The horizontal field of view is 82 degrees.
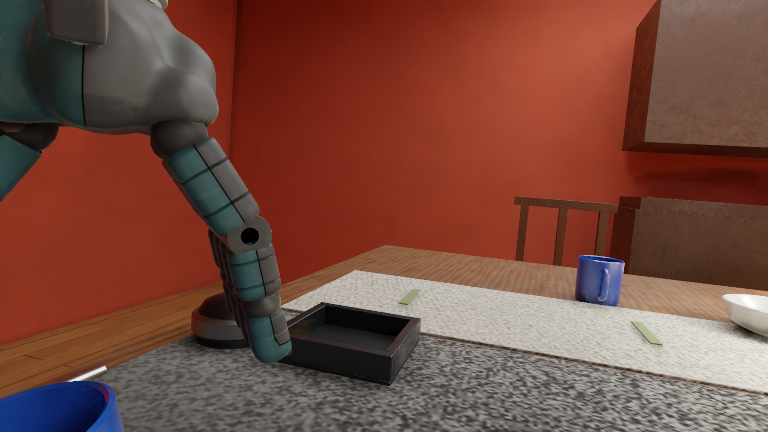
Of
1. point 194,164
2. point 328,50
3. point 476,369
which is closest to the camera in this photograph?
point 194,164

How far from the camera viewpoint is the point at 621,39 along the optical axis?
9.666ft

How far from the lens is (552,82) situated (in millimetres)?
3081

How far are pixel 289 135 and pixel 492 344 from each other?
130.48 inches

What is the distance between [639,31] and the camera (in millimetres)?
2780

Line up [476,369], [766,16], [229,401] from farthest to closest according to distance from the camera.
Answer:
[766,16] → [476,369] → [229,401]

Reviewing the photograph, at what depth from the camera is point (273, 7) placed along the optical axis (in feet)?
12.03

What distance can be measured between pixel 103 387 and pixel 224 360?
0.983ft

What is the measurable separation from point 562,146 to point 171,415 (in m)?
3.13

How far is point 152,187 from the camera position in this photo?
121.33 inches

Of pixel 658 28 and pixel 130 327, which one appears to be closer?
pixel 658 28

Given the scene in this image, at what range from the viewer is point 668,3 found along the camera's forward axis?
7.746ft

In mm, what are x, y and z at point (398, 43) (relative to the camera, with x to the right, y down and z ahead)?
(111, -1325, 3380)

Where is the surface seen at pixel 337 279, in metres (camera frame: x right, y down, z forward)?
(-0.100, 0.137, 0.947)

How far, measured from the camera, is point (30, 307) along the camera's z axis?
2.37 metres

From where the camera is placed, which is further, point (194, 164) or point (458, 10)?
point (458, 10)

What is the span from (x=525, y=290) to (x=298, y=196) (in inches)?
113.63

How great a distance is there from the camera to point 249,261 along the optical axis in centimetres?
24.3

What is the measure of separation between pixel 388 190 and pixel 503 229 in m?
0.92

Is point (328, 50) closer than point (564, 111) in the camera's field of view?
No

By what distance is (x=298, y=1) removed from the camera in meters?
3.60

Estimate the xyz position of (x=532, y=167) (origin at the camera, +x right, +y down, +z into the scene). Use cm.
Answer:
(106.2, -34.7, 314.6)

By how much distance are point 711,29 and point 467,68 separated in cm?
144.9
